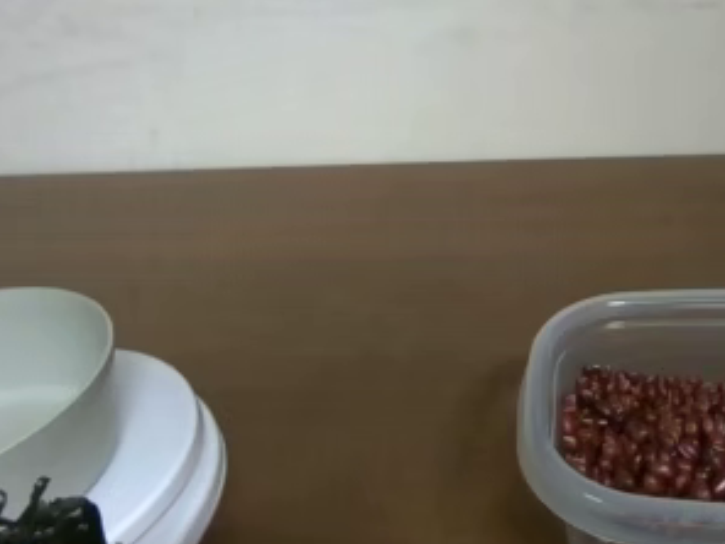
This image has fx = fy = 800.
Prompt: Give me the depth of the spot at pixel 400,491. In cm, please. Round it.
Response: 34 cm

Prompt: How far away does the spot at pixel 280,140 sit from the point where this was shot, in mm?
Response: 659 mm

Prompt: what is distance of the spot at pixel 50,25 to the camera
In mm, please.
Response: 657 mm

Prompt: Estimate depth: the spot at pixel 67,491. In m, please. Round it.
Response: 0.30 m

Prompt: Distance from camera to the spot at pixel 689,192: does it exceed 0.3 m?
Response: yes

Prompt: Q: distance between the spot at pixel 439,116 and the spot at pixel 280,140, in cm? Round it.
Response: 13 cm

